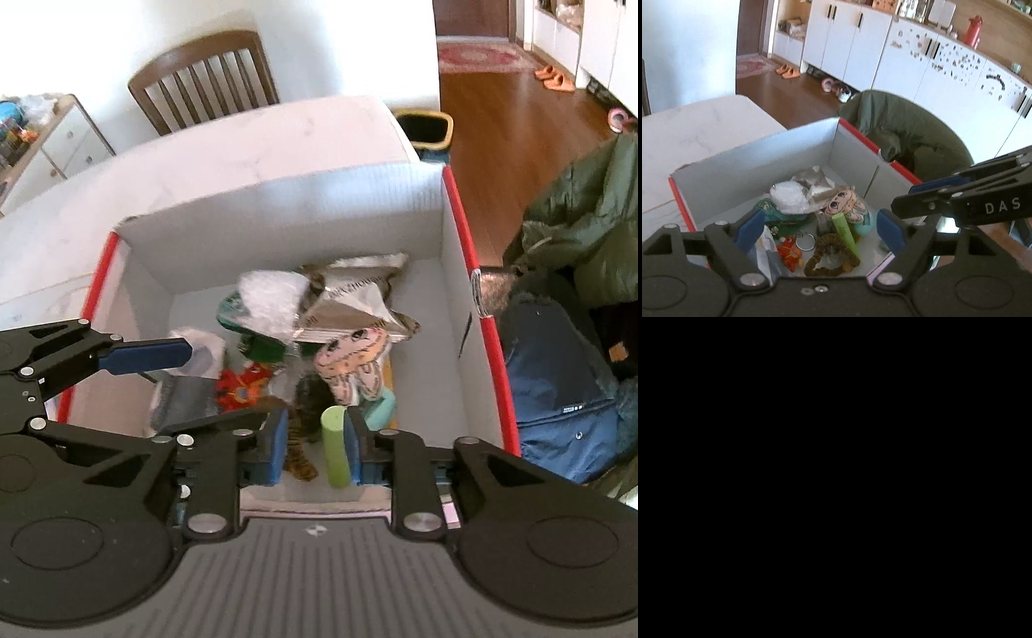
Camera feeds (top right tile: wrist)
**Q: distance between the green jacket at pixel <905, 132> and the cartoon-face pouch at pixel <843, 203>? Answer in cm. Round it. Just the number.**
44

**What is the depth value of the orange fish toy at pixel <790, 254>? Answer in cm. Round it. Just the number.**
26

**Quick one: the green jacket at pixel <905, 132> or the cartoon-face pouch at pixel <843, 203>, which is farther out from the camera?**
green jacket

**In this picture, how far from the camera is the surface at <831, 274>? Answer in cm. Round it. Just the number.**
26

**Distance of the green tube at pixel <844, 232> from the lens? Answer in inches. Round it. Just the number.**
11

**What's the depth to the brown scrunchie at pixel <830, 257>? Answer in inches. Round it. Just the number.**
11

